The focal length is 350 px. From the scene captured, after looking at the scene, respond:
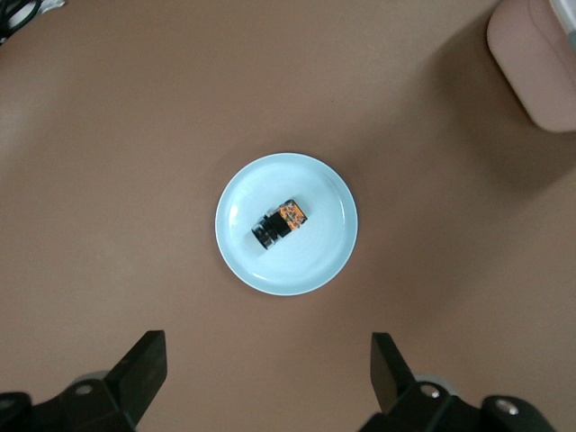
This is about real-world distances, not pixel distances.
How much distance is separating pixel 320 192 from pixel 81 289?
341 mm

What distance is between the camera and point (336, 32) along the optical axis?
0.460 m

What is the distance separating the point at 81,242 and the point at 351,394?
16.88 inches

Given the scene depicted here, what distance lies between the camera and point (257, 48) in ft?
1.484

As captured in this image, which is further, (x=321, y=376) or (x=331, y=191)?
(x=321, y=376)

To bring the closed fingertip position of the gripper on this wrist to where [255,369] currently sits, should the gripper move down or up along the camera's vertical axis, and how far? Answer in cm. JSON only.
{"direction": "down", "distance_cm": 14.7}

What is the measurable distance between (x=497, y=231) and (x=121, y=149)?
532 millimetres

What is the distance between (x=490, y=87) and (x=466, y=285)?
28.3cm

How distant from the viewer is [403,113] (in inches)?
18.78

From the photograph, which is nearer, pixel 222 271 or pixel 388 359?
pixel 388 359

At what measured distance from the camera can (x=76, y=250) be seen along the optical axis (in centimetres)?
45.2

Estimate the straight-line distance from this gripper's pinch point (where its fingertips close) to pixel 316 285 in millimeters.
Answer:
306

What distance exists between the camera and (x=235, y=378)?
48.6 cm

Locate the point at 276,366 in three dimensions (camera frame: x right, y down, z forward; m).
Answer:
(-0.020, 0.207, 0.490)

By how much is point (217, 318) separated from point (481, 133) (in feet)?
1.476

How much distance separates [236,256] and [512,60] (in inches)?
17.14

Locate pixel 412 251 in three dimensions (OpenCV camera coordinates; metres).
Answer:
(0.173, 0.045, 0.495)

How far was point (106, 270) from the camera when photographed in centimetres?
45.8

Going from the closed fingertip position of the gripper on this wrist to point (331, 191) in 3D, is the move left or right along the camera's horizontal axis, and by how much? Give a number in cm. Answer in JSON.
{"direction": "right", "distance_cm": 6.5}

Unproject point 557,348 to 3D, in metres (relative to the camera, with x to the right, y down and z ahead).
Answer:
(0.408, 0.197, 0.529)

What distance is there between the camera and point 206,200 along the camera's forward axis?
46.2 centimetres

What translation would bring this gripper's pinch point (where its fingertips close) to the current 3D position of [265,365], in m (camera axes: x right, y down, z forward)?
(-0.025, 0.143, 0.325)

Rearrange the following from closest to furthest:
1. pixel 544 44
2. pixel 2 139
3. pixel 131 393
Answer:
pixel 131 393 < pixel 544 44 < pixel 2 139

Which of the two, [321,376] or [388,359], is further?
[321,376]

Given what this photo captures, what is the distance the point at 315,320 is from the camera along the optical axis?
0.490 m

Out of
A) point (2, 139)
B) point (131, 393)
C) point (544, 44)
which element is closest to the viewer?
point (131, 393)

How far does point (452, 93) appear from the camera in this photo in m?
0.481
